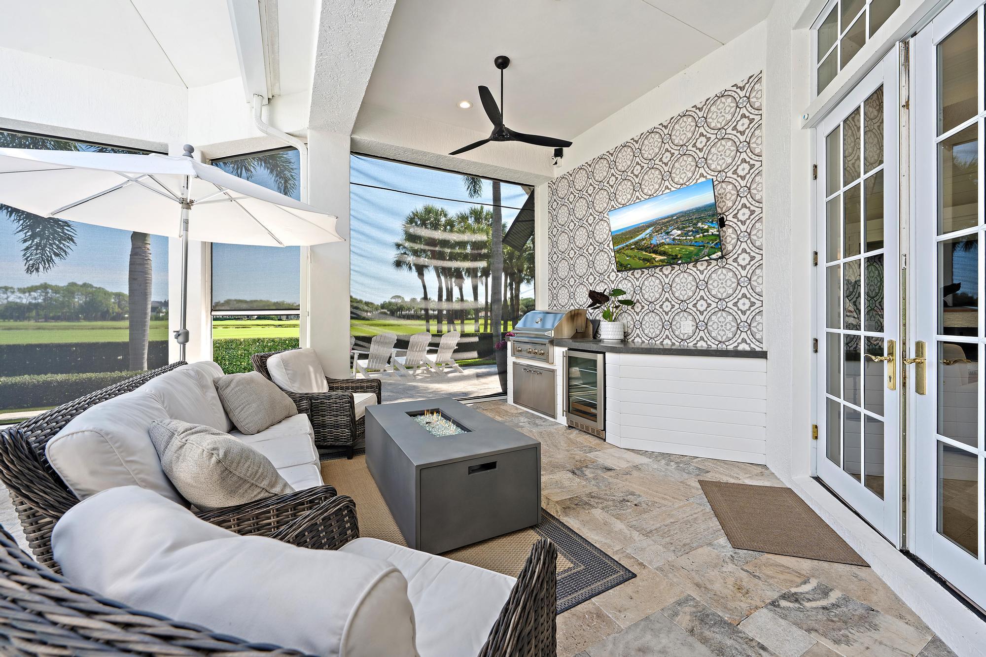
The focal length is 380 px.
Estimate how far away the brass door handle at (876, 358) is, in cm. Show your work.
Edge pixels: (891, 339), (891, 389)
True span ~ 26.1 cm
Span in pixels = 389 - 339 = 50 px
Distance = focal length * true span / span in pixels = 380 * 26.1 / 50 = 198.4 cm
